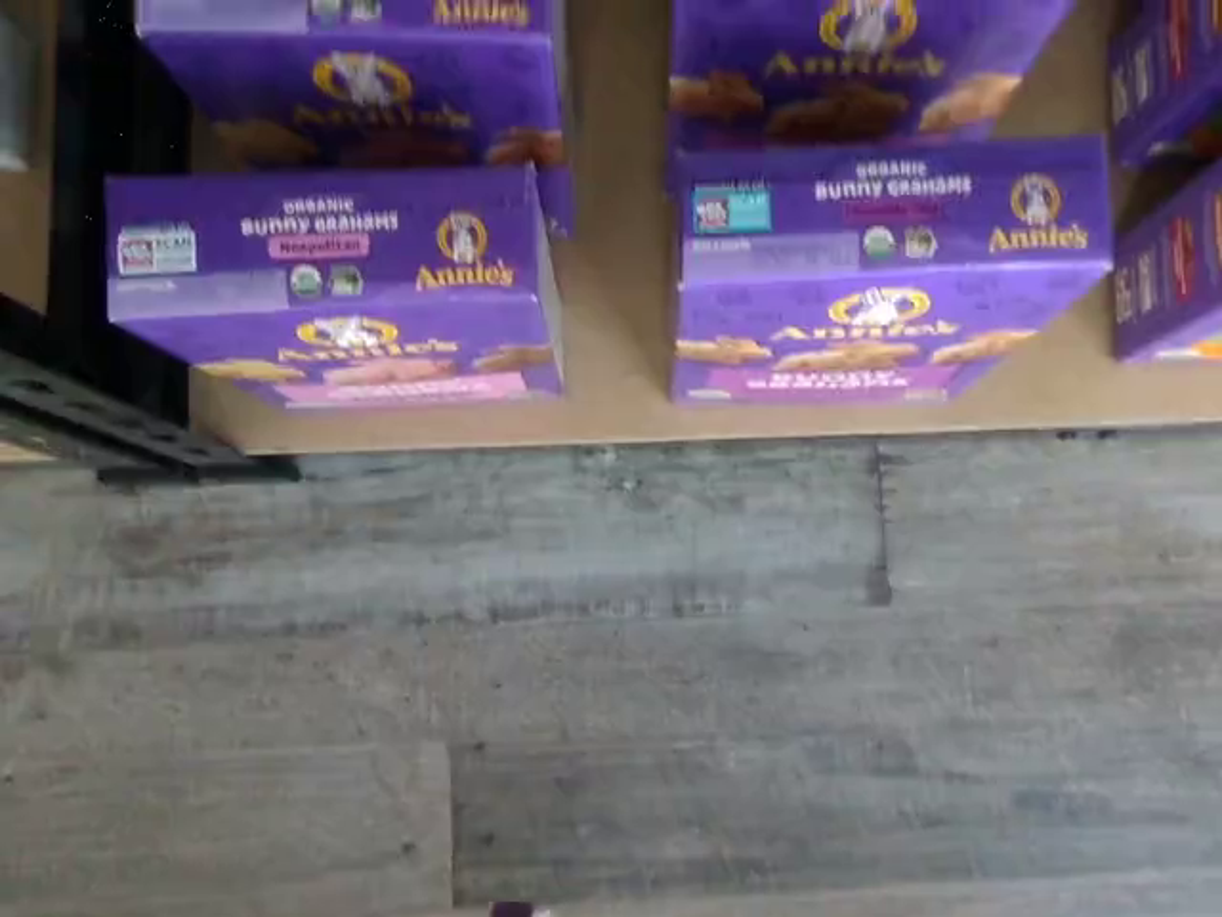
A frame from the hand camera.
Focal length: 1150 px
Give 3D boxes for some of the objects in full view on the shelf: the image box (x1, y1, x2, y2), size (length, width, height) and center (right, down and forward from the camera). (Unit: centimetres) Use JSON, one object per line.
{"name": "purple cracker box", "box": [107, 166, 561, 409], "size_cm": [13.9, 4.9, 20.3], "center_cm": [-8.8, -5.5, 47.0]}
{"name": "purple cracker box", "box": [674, 138, 1111, 403], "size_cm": [13.5, 5.4, 20.1], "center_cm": [9.3, -6.1, 46.8]}

